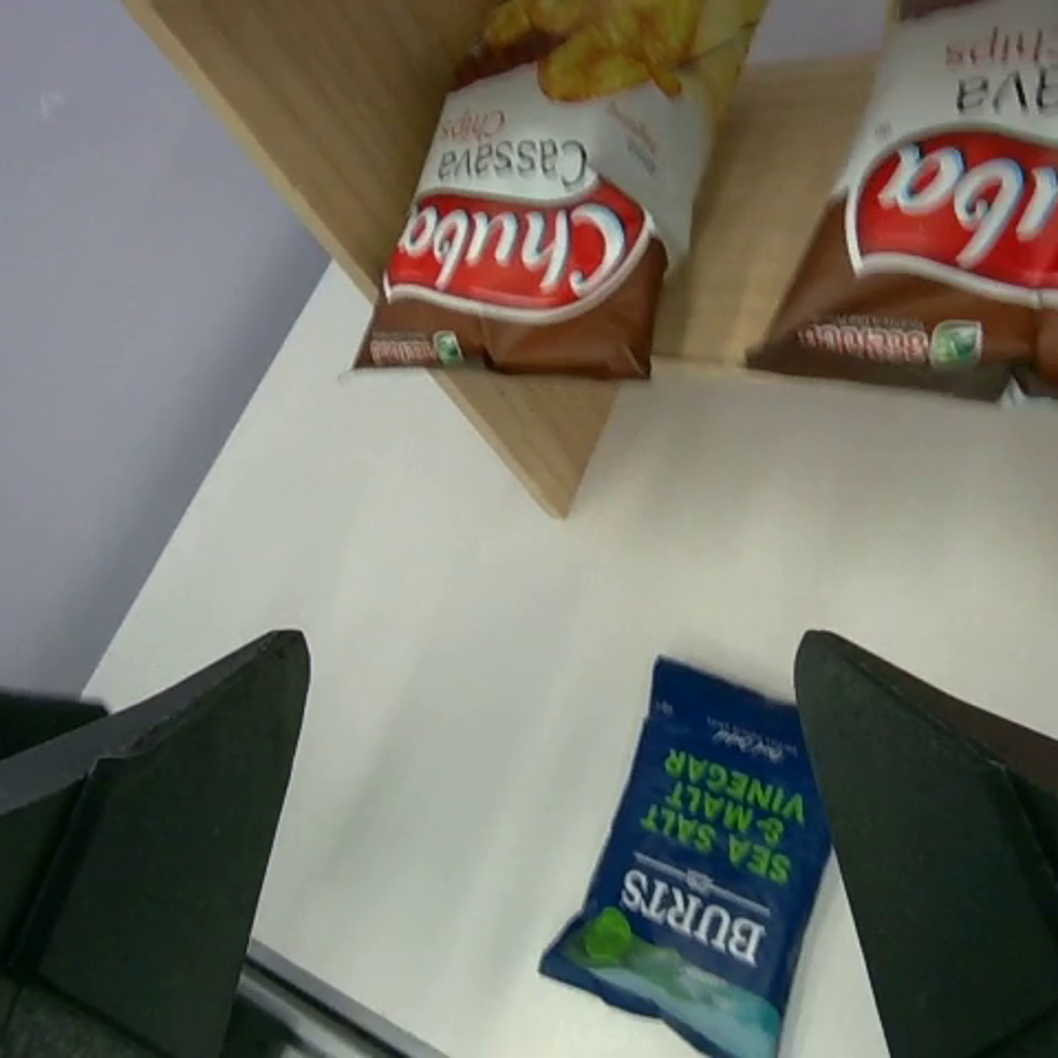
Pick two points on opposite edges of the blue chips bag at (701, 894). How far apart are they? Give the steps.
Actual size ≈ 18.1 cm
Edges: (655, 1015), (777, 700)
Size in the image = sqrt((777 - 655)^2 + (1015 - 700)^2) = 338 px
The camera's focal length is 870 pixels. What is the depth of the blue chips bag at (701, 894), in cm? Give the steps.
Distance from the camera = focal length * actual size / size in the image = 870 * 18.1 / 338 = 46.6 cm
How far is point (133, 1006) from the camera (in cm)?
9.0
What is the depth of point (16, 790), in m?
0.08
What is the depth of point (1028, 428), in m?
0.54
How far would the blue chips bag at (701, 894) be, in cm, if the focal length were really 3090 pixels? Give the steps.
Distance from the camera = focal length * actual size / size in the image = 3090 * 18.1 / 338 = 165.5 cm
